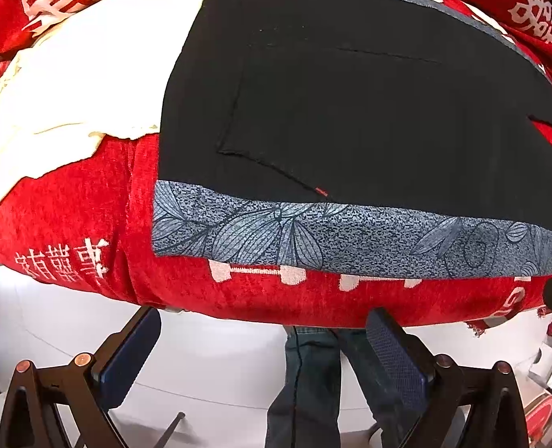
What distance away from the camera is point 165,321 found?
69.1cm

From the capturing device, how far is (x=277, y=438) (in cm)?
28.8

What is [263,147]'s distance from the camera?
17.0cm

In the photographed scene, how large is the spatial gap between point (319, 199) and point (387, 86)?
0.379 feet

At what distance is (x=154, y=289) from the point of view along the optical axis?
23.5cm

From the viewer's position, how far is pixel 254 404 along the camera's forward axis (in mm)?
684

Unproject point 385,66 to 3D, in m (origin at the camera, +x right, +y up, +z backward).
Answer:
(0.098, 0.138, -0.169)

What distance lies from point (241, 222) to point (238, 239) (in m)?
0.01

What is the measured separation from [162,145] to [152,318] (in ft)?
0.47

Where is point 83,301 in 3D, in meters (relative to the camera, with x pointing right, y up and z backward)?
(-0.734, -0.292, -0.700)

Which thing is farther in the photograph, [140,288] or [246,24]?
[140,288]

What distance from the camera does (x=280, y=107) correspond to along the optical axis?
170 mm

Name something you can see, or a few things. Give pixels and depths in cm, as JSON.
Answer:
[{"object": "red blanket", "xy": [72, 202], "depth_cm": 21.0}, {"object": "white garment", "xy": [80, 84], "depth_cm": 19.7}]

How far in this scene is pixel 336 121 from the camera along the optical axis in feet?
0.55

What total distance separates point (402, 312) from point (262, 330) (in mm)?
550

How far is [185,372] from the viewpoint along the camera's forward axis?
692 millimetres

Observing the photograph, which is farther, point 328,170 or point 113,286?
point 113,286
